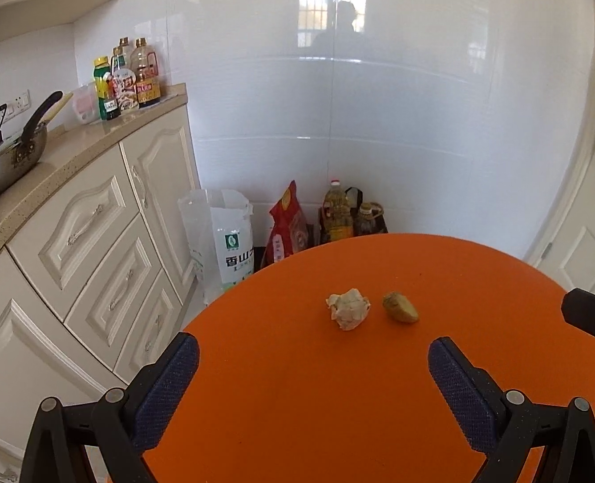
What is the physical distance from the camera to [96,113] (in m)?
0.799

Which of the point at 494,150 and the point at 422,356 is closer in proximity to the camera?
the point at 422,356

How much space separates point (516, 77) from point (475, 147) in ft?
1.351

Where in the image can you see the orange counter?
(311,436)

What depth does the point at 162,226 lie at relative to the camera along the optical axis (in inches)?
37.04

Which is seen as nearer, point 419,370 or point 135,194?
point 419,370

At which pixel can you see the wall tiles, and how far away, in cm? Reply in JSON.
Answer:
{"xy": [400, 124], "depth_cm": 100.4}

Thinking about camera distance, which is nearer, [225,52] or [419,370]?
[419,370]

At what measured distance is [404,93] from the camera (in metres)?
0.917

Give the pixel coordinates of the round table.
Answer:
(355,413)

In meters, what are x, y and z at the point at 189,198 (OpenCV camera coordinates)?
(-0.404, -0.162, 0.989)

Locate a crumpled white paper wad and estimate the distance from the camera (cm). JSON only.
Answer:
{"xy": [348, 315], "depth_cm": 26.2}

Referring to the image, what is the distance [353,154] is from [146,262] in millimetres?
885

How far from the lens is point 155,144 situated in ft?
2.752

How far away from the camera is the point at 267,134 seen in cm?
106.7

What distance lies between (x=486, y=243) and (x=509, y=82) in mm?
906

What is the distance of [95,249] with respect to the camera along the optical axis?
595 millimetres

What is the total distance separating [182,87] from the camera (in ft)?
3.039

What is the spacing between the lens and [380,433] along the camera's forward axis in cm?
17.9

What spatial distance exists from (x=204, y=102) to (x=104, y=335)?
897 mm

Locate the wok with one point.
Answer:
(3, 165)

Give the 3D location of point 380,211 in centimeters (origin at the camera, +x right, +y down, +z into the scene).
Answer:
(35.0, -13.1, 115.7)
